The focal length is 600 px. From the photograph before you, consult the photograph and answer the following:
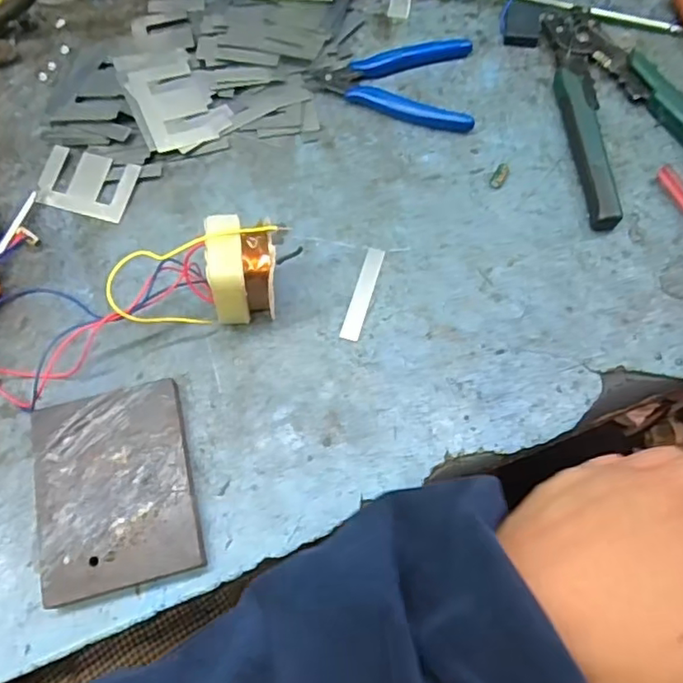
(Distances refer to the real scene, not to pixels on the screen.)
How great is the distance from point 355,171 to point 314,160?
3.0 cm

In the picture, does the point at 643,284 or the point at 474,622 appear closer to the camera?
the point at 474,622

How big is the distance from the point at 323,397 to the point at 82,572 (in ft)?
0.508

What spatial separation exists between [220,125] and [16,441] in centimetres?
24.9

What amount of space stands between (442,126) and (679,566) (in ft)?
1.060

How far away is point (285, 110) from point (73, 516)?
0.303m

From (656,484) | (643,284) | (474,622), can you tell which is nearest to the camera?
(474,622)

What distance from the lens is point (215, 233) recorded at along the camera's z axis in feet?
1.070

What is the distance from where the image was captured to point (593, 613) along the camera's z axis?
205mm

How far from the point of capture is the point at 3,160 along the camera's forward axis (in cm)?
42.7

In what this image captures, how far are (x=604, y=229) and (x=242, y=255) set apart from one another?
237mm

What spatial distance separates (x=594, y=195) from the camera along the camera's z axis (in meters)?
0.387

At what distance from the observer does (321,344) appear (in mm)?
365

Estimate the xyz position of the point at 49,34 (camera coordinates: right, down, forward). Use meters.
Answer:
(-0.231, -0.243, 0.474)

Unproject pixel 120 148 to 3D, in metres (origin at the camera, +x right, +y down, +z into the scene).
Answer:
(-0.154, -0.135, 0.418)

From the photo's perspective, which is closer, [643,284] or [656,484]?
[656,484]

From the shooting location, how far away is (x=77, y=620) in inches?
12.13

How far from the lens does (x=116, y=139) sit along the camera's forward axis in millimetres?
418

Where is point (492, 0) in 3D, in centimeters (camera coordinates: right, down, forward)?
(11.9, -27.0, 47.5)

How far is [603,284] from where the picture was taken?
37.7 cm

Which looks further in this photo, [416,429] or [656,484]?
[416,429]

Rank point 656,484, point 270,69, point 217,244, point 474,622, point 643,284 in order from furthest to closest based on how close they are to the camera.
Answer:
point 270,69 → point 643,284 → point 217,244 → point 656,484 → point 474,622

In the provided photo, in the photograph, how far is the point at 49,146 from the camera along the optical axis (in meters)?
0.428
